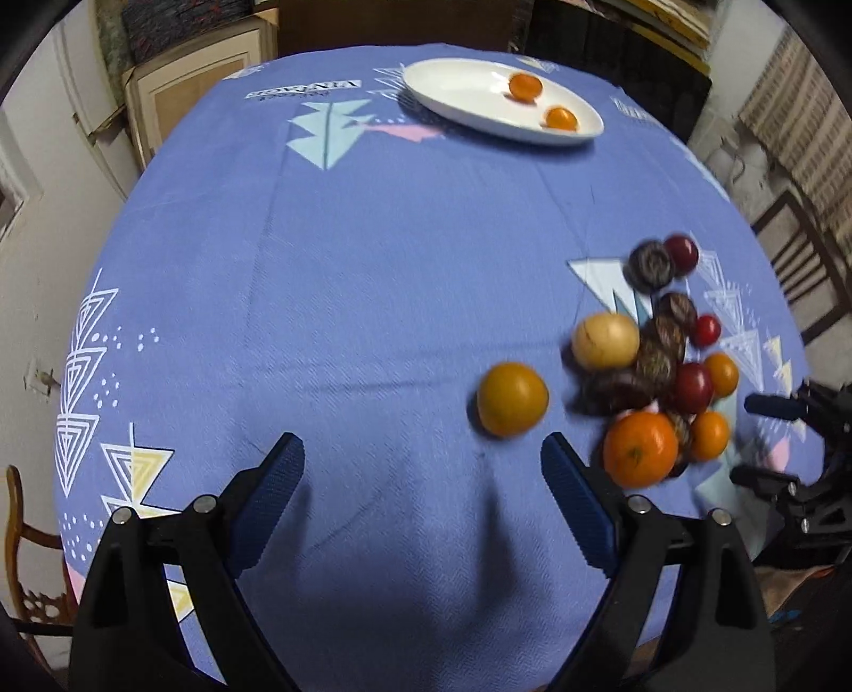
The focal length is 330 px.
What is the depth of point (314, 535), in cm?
13.7
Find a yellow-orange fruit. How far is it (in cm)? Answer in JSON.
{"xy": [513, 400], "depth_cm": 14.4}
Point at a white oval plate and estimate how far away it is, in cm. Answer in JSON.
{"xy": [464, 96], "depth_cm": 32.2}
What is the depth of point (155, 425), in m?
0.15
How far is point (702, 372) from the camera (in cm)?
15.5
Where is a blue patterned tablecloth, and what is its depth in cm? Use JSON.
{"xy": [346, 266], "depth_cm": 20.3}
